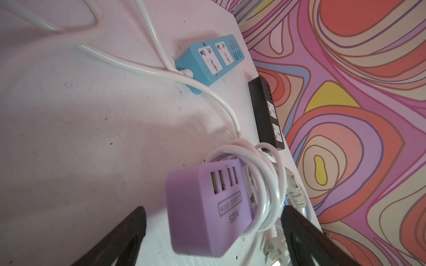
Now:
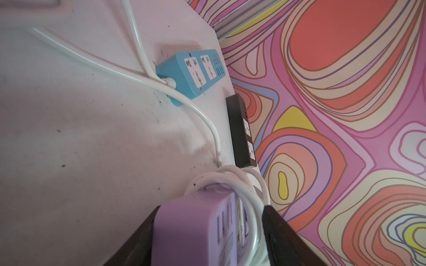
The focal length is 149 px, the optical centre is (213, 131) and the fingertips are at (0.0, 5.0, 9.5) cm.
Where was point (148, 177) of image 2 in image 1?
[173, 154]
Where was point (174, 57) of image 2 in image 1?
[189, 49]
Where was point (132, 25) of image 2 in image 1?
[151, 28]
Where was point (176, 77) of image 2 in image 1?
[192, 67]
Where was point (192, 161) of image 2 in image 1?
[212, 142]
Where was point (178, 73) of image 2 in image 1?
[193, 63]
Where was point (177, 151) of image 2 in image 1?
[199, 133]
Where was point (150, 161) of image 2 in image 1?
[174, 142]
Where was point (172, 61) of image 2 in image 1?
[187, 53]
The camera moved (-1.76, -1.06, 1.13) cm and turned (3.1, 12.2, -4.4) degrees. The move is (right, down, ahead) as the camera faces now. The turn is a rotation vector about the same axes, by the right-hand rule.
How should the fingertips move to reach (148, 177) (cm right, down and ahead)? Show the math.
Same point in image 1: (173, 154)
Lens distortion: small, but non-square pixels can throw off triangulation
Depth by eye ≈ 12.5 cm
Right of the camera ≈ -5.5 cm
Down from the camera ≈ 3.6 cm
Offset = (right, down, depth) − fingertips = (-5.5, 3.6, 12.5) − (0.0, 5.0, 9.5) = (-5.5, -1.4, 3.0) cm
Between the fingers? no
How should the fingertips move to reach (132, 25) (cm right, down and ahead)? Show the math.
Same point in image 1: (151, 28)
Lens distortion: small, but non-square pixels can throw off triangulation
Depth by eye ≈ 14.4 cm
Right of the camera ≈ -7.9 cm
Down from the camera ≈ -9.6 cm
Offset = (right, down, depth) − fingertips = (-7.9, -9.6, 14.4) − (0.0, 5.0, 9.5) = (-7.9, -14.6, 4.9) cm
Between the fingers? no
